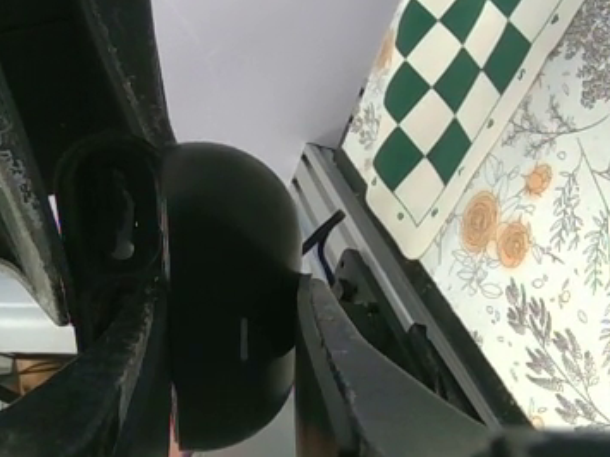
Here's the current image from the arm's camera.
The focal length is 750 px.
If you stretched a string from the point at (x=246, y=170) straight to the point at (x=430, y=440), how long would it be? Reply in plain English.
I get 7.0 cm.
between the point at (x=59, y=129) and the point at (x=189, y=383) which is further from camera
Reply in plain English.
The farther one is the point at (x=59, y=129).
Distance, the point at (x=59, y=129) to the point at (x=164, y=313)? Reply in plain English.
About 10.0 cm apart.
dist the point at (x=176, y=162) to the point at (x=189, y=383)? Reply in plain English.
About 4.3 cm, straight-line.
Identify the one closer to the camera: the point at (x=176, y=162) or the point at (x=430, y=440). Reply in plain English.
Pretty sure it's the point at (x=430, y=440).
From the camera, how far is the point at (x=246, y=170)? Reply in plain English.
13.3 cm from the camera.
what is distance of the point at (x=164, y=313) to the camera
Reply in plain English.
The camera is 13.1 cm from the point at (x=164, y=313).
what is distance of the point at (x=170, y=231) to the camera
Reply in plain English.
12.6 cm from the camera.
